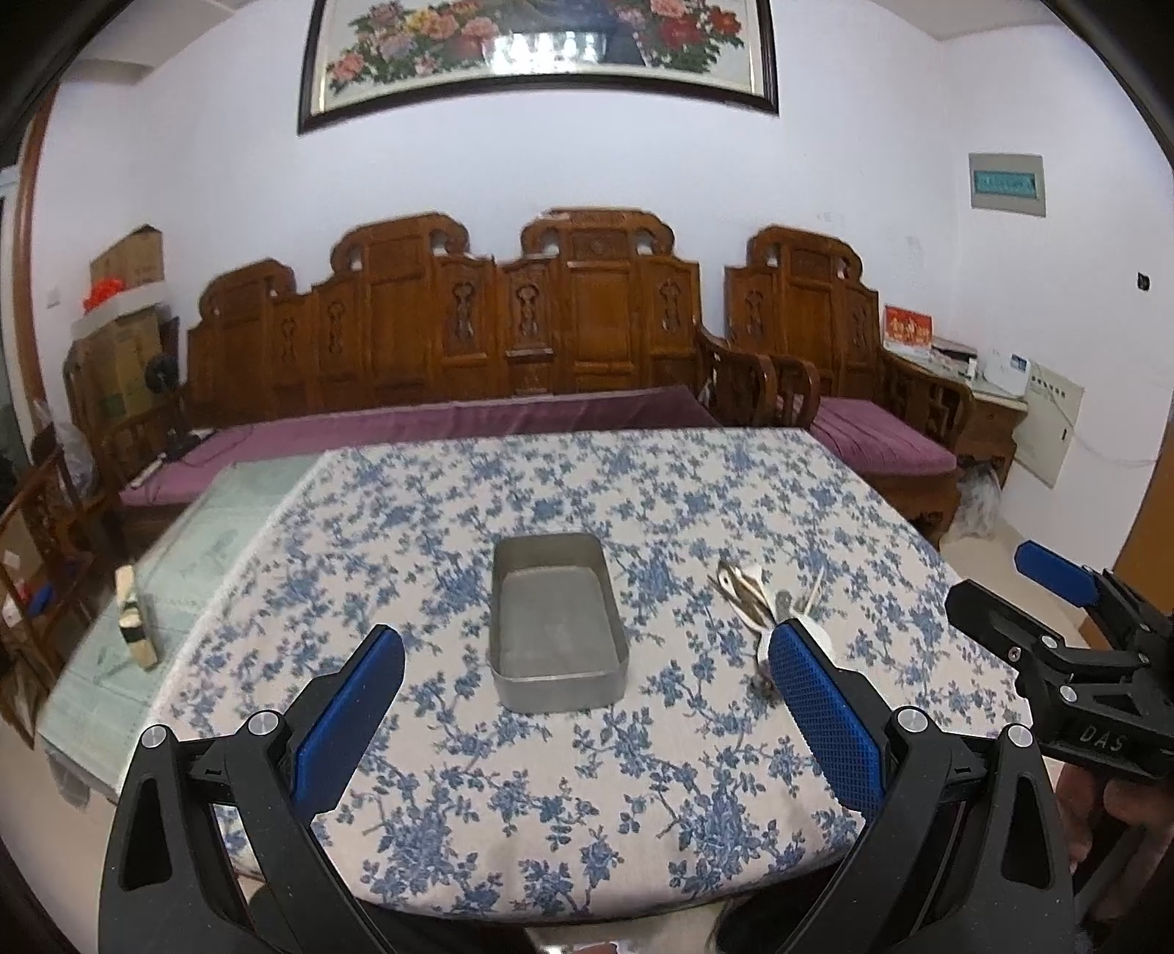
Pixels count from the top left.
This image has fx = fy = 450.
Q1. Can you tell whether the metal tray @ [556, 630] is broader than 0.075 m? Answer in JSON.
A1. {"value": true}

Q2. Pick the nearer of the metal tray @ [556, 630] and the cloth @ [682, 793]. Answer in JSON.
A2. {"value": "cloth"}

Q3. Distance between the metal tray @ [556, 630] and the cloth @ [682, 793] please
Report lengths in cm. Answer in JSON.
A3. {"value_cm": 21.7}

